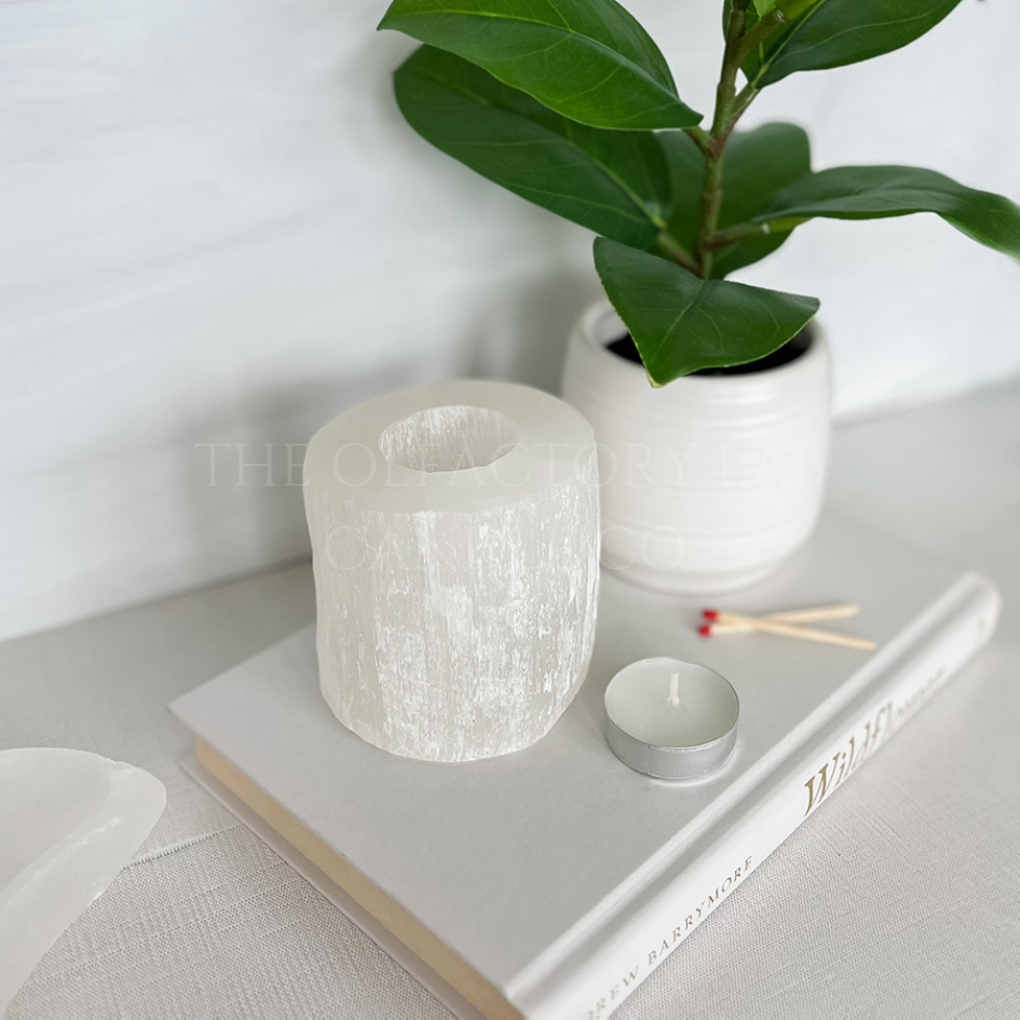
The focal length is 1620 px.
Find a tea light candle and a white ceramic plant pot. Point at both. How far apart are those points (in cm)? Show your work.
Tea light candle: at (670, 718), depth ~ 47.2 cm
White ceramic plant pot: at (702, 461), depth ~ 50.5 cm
Offset in the image plane ~ 7.7 cm
Depth offset = 50.5 - 47.2 = 3.3 cm
Straight-line distance = sqrt(offset in the image plane**2 + depth offset**2) = sqrt(7.7**2 + 3.3**2) = 8.4 cm
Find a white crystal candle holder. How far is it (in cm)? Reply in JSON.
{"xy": [453, 566], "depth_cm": 43.4}
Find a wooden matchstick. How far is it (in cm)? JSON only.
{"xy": [796, 630], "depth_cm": 51.3}
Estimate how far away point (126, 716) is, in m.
0.504
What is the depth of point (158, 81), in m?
0.478
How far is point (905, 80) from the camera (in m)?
0.628
